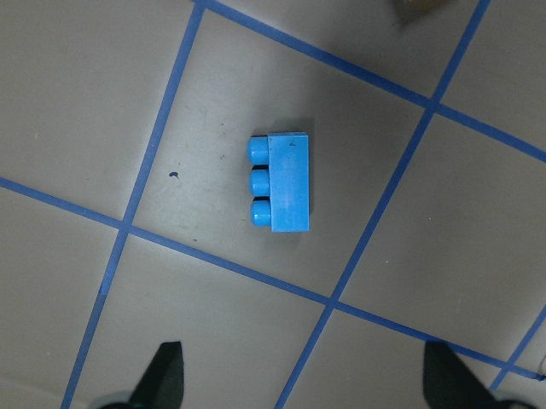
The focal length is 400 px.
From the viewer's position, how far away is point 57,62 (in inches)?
14.47

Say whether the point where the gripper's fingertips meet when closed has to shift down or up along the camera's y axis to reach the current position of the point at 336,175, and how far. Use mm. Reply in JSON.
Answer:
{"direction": "up", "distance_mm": 90}

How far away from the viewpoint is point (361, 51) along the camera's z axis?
374 mm

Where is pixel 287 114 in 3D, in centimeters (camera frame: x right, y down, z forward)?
(1.2, -9.0, 38.9)

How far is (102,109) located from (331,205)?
0.808ft

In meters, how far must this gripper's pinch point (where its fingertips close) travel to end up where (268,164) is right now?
0.244

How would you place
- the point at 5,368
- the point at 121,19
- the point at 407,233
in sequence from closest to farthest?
the point at 121,19 → the point at 407,233 → the point at 5,368

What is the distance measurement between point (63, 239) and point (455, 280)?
16.95 inches

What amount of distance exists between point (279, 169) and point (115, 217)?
18.1 centimetres

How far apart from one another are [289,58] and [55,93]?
224mm

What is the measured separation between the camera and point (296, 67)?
37.7 centimetres

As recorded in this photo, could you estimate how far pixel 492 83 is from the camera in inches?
15.21

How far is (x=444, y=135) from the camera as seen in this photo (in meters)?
0.399

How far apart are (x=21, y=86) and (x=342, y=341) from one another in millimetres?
429

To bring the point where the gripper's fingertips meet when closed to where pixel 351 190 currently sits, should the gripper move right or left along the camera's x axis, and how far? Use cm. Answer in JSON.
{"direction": "right", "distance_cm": 6.8}

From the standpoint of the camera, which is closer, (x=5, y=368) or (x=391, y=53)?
(x=391, y=53)

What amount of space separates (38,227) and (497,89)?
1.594 feet

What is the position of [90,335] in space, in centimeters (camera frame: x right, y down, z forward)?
(-21.1, 14.8, 45.1)

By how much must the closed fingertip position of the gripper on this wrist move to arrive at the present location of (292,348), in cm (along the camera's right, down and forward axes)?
(0.7, 11.0, 30.5)

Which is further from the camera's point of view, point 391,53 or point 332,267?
point 332,267

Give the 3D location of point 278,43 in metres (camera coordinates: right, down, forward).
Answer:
(0.003, -0.152, 0.370)

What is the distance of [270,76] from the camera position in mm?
378

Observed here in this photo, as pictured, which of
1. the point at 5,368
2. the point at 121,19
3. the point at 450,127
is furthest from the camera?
the point at 5,368

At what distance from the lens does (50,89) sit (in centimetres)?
37.4

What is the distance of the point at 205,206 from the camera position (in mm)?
413

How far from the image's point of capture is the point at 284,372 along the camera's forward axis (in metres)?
0.475
